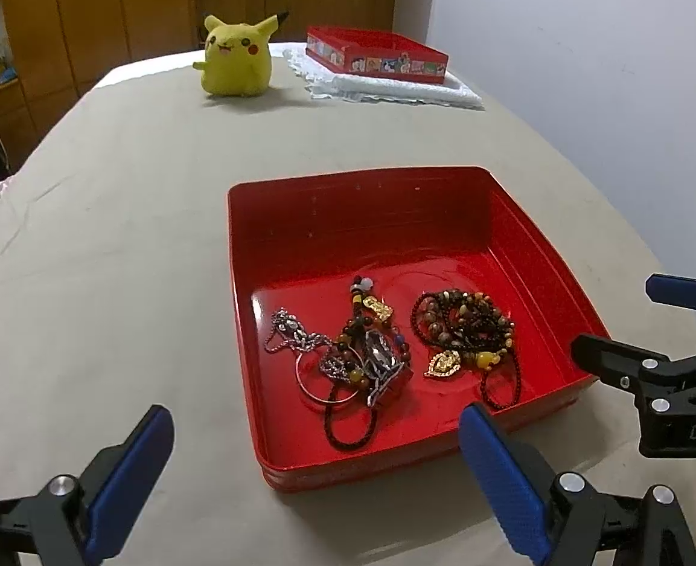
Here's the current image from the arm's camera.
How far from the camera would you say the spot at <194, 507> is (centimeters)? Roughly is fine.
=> Roughly 19 centimeters.
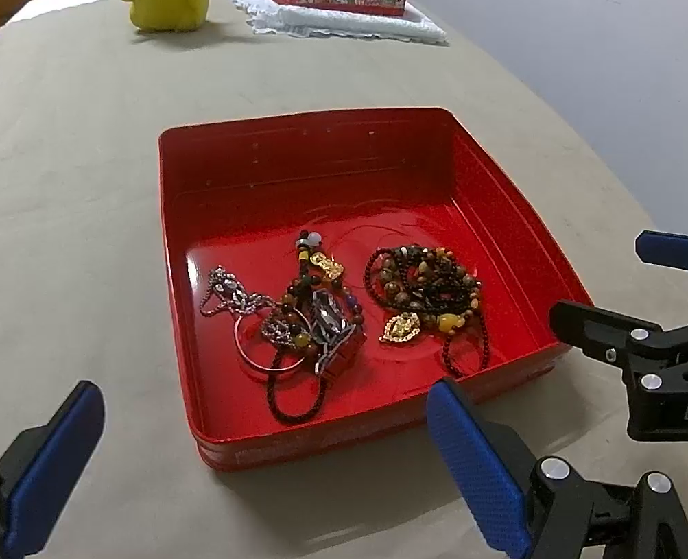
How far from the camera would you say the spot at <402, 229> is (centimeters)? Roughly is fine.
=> Roughly 35 centimeters.
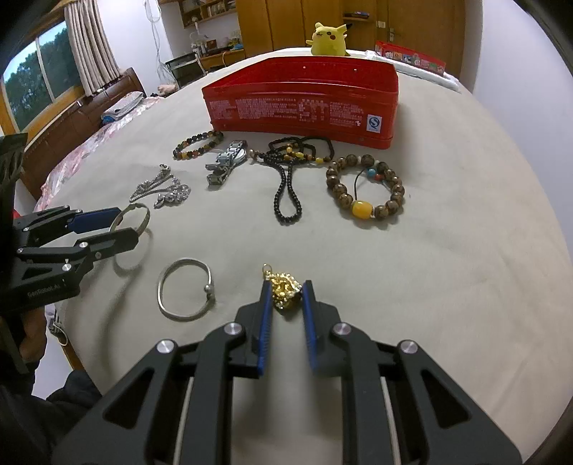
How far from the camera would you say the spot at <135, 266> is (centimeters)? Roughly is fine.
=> Roughly 15 centimeters.
